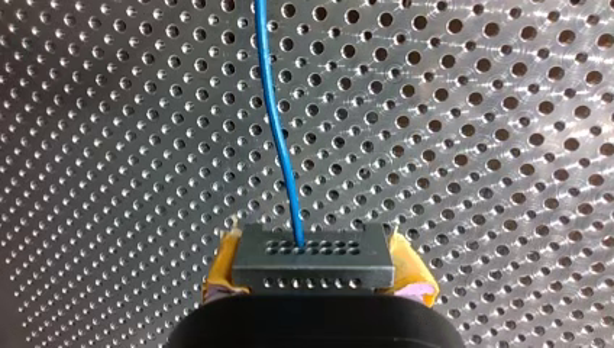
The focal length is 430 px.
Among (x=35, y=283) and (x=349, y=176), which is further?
(x=35, y=283)

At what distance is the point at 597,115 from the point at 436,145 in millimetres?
91

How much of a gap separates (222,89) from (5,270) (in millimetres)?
314

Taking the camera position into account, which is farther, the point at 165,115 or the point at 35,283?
the point at 35,283

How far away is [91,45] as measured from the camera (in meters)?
0.313

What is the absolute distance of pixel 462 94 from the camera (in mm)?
267

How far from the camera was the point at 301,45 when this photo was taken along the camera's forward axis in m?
0.278

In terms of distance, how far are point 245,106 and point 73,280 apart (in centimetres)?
25.7

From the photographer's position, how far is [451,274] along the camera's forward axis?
0.321 meters

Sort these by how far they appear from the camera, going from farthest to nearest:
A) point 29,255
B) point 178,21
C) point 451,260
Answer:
point 29,255 → point 451,260 → point 178,21

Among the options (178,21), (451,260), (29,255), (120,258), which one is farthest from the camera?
(29,255)

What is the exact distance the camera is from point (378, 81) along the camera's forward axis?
27.9cm

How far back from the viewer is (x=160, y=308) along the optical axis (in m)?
0.402

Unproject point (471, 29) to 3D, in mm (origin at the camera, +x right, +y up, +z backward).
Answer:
(93, 90, -252)

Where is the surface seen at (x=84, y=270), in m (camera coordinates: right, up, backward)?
(-0.209, -0.078, -0.408)

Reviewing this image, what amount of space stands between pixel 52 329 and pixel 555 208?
47.7cm

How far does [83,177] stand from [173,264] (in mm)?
103

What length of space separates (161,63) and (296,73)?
97 mm

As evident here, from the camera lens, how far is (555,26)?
24.2cm

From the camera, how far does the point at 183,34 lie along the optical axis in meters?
0.294

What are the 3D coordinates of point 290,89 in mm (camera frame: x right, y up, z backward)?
(-12, 65, -291)

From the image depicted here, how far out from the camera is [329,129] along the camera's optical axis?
29.8 cm

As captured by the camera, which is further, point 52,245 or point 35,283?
point 35,283
